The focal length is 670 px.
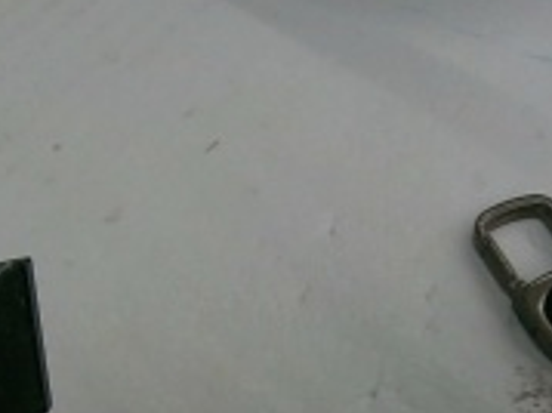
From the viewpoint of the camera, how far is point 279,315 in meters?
0.15

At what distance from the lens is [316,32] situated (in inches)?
8.04

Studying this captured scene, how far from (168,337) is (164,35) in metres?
0.10

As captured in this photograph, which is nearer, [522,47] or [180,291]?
[180,291]

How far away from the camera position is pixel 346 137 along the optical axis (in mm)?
179

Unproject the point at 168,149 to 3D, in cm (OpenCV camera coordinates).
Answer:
(-2.9, -1.5, 18.3)

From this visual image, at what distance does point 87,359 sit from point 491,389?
0.09 meters

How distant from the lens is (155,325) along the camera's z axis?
6.00 inches

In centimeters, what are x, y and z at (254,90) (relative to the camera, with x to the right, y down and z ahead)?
(-0.6, -3.2, 19.3)

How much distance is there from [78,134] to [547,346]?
133 mm

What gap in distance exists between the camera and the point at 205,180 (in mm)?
176

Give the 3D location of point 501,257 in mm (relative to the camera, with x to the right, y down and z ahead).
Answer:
(50, 11, 147)

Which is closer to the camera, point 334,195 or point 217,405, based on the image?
point 217,405

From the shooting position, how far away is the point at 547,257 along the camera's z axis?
15.1 centimetres

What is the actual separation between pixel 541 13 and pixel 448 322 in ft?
0.35

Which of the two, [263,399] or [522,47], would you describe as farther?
[522,47]

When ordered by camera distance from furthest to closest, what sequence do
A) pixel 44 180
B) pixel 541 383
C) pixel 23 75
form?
pixel 23 75, pixel 44 180, pixel 541 383

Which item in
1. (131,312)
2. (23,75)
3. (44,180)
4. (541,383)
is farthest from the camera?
(23,75)

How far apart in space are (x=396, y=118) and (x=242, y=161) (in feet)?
0.14

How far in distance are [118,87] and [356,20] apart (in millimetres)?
74

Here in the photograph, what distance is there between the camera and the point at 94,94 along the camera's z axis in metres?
0.20

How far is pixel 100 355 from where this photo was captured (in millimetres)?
149

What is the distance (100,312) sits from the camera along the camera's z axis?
15.6 cm
